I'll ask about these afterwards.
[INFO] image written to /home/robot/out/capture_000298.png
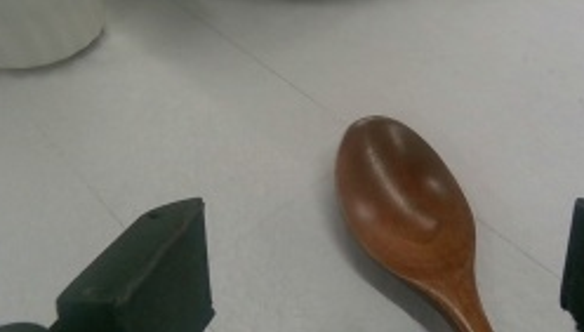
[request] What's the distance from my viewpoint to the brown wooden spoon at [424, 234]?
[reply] Roughly 155 mm.
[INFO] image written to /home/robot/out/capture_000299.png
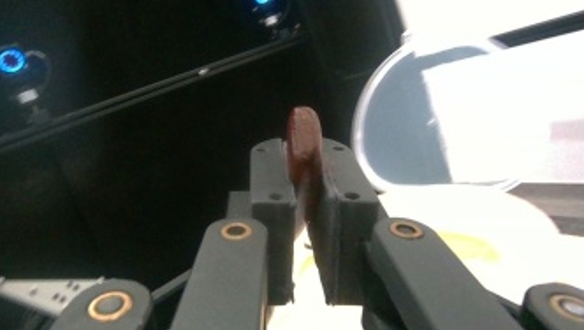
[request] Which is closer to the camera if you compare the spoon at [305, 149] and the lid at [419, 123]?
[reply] The spoon sits closer.
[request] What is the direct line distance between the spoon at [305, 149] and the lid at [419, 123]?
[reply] roughly 264 mm
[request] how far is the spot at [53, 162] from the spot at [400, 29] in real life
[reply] They're about 1285 mm apart.
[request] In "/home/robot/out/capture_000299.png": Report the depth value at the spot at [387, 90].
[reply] Looks like 354 mm.
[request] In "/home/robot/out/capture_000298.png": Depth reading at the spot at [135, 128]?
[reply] About 213 mm from the camera.
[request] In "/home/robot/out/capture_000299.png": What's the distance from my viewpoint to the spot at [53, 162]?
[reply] It's 1097 mm away.
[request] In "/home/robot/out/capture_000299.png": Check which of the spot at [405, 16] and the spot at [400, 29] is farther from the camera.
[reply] That's the spot at [405, 16].
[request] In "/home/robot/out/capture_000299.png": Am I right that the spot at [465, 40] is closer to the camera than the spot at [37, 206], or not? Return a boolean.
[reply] true
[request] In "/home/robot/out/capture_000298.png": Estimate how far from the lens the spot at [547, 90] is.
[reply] The spot at [547, 90] sits about 221 mm away.
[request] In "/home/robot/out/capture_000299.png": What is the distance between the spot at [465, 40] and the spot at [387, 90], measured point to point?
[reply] About 79 mm apart.
